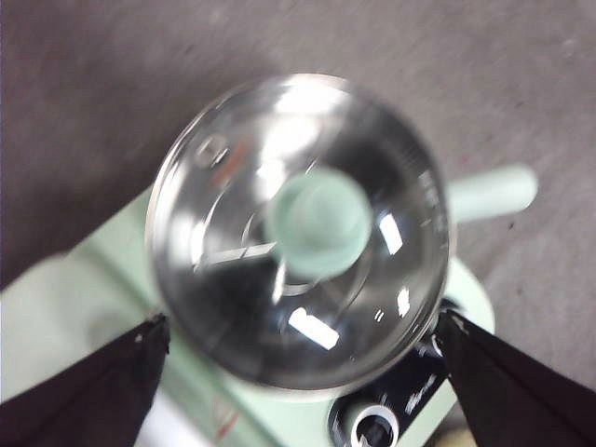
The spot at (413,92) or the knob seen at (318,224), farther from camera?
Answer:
spot at (413,92)
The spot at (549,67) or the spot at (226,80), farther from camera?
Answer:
spot at (549,67)
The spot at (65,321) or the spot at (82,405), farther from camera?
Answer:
spot at (65,321)
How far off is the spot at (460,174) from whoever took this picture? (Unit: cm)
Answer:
40.4
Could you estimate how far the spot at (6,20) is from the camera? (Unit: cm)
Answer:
34.0
